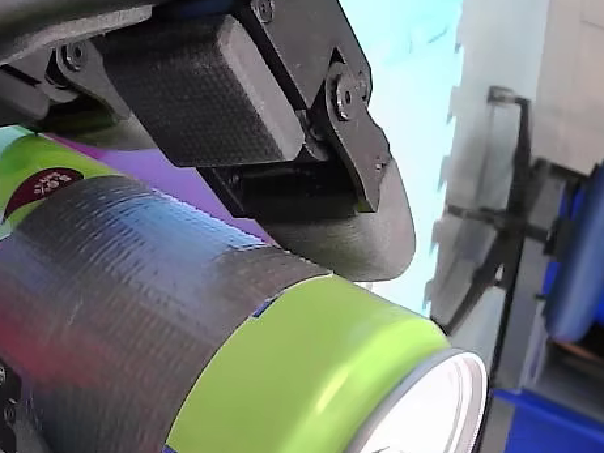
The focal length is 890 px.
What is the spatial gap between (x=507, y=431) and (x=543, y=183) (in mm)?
973

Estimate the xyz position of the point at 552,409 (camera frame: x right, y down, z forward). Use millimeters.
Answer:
(784, 566, 2619)

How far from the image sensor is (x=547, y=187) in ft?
8.031

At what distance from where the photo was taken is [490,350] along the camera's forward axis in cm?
278.2

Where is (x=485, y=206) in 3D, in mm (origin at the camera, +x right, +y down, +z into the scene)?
(483, -53, 2298)

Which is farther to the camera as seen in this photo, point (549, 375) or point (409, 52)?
point (549, 375)

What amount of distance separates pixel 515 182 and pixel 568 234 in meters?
0.225

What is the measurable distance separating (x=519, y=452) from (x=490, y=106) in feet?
4.525

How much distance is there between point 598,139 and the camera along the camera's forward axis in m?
2.376

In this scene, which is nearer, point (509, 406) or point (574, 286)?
point (574, 286)

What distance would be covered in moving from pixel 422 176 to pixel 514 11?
158.1cm

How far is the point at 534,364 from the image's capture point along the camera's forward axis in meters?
2.826

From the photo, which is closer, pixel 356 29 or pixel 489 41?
pixel 356 29

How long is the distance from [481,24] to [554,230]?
0.516 m

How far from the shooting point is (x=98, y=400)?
0.156 m

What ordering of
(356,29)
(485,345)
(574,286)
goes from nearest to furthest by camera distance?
(356,29) → (574,286) → (485,345)

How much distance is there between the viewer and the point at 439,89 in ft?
1.994

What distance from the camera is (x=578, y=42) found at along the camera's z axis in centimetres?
228.4

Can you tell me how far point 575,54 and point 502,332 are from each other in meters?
0.958

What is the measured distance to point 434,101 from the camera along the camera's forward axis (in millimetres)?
606

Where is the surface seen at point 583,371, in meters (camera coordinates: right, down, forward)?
(0.949, 0.482, 2.809)

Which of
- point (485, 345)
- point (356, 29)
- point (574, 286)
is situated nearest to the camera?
point (356, 29)

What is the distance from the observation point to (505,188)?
240.5 centimetres
